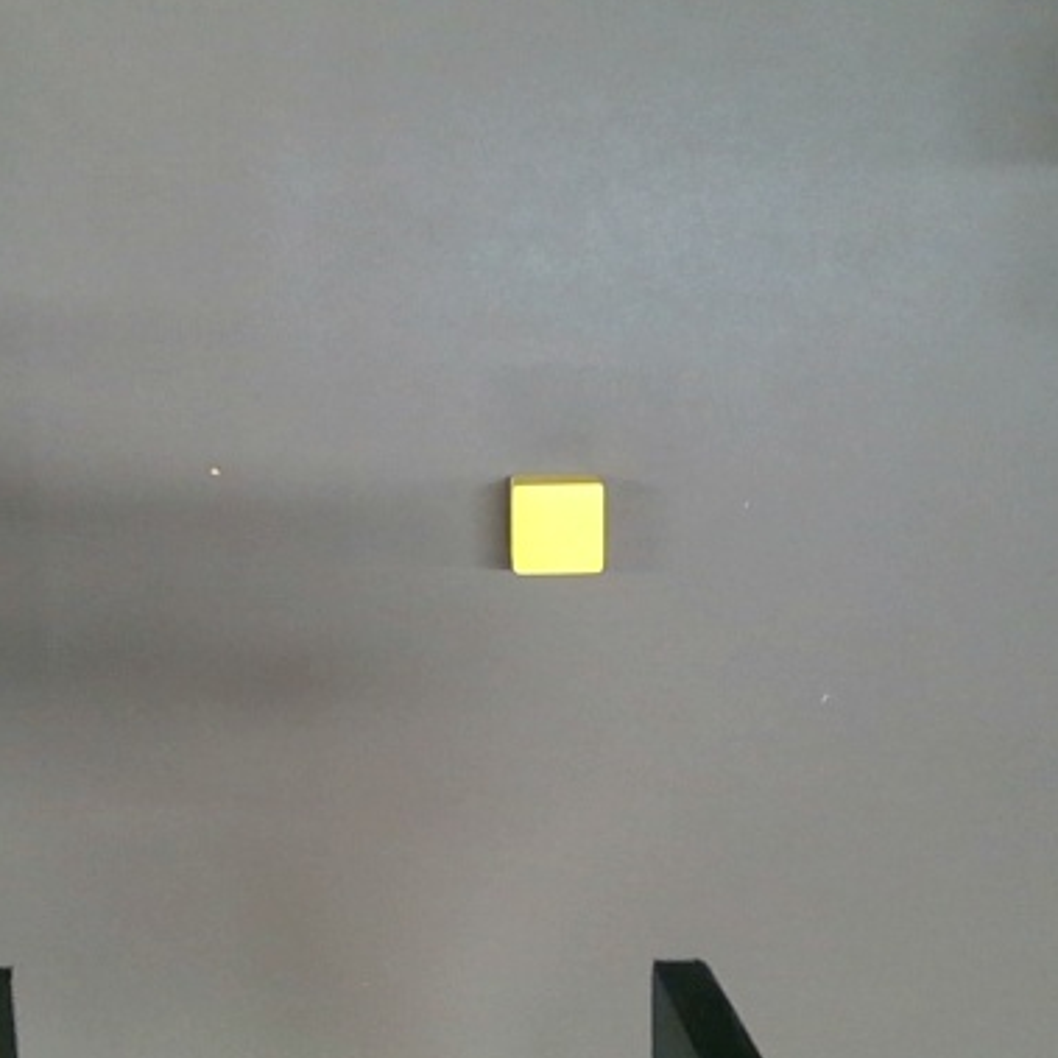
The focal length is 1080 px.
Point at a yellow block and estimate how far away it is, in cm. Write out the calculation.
Location: (556, 509)
Opposite edges: (558, 478), (558, 573)
Apparent size = 573 − 478 = 95 px
Actual size ≈ 5.2 cm
Depth = focal length × actual size / apparent size = 1080 × 5.2 / 95 = 59.1 cm
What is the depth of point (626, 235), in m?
0.59
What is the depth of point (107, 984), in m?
0.72
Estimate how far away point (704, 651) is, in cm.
64.4
